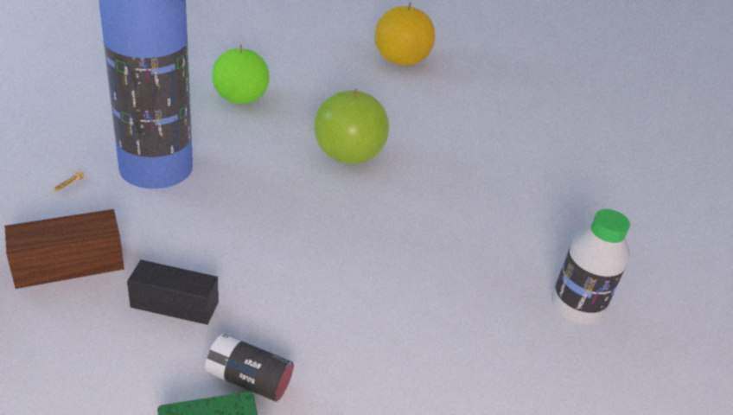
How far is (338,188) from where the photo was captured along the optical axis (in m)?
0.810

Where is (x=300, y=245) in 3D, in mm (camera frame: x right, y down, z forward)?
(-64, 37, 735)

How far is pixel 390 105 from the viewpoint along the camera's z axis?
3.123 feet

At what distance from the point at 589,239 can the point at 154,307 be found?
37.7cm

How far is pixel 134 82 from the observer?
2.288 feet

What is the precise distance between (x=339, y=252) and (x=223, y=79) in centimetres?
27.7

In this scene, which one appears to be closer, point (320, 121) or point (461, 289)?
point (461, 289)

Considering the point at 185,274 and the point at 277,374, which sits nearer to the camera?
the point at 277,374

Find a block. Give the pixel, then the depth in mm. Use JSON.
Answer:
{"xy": [63, 248], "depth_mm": 645}

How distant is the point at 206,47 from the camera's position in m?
1.015

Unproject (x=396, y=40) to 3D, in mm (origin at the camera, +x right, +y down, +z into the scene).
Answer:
(39, -217, 986)

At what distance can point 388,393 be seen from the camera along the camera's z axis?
2.005ft

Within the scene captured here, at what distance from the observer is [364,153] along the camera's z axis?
81.2cm

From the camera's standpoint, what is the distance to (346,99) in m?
0.807

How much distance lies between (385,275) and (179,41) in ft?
0.946

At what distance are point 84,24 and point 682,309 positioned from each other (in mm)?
823

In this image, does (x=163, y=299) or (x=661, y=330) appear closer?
(x=163, y=299)

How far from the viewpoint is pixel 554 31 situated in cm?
117.4
